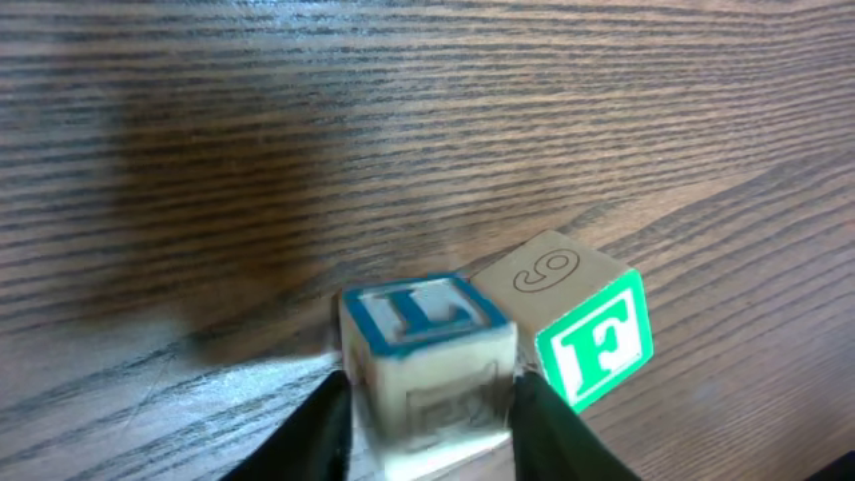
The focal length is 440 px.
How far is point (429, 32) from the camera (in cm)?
9.2
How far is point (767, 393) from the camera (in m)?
0.21
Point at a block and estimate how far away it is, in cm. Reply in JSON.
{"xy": [568, 293], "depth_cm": 9.8}
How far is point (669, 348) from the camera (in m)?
0.16
